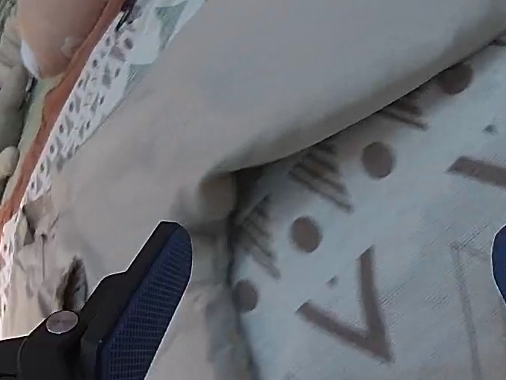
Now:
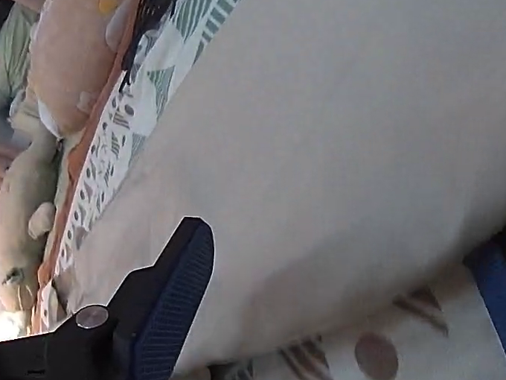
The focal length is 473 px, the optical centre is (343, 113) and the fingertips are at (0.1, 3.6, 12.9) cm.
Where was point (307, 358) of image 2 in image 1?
[318, 170]
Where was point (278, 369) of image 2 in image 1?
[293, 187]
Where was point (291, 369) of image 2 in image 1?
[304, 185]
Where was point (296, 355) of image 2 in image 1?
[305, 169]
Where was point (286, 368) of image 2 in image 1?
[300, 184]
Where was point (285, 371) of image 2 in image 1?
[299, 187]
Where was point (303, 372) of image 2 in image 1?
[317, 185]
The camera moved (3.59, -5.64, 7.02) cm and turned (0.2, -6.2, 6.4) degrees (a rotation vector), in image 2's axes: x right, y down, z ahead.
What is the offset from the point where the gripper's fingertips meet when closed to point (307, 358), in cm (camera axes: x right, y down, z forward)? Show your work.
Match in image 1: (318, 170)
Lens distortion: too large to triangulate
Depth ≈ 13.5 cm
Right of the camera ≈ -1.1 cm
Down from the camera ≈ 7.7 cm
Offset = (right, down, depth) - fingertips = (-1.1, 7.7, 13.5) - (0.1, 3.6, 12.9) = (-1.2, 4.1, 0.6) cm
Would the fingertips close on that exact spot? no
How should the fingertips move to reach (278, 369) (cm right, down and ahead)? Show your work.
Match in image 1: (293, 187)
Lens distortion: too large to triangulate
Depth ≈ 14.3 cm
Right of the camera ≈ -2.2 cm
Down from the camera ≈ 8.7 cm
Offset = (right, down, depth) - fingertips = (-2.2, 8.7, 14.3) - (0.1, 3.6, 12.9) = (-2.3, 5.1, 1.4) cm
Would the fingertips close on that exact spot? no
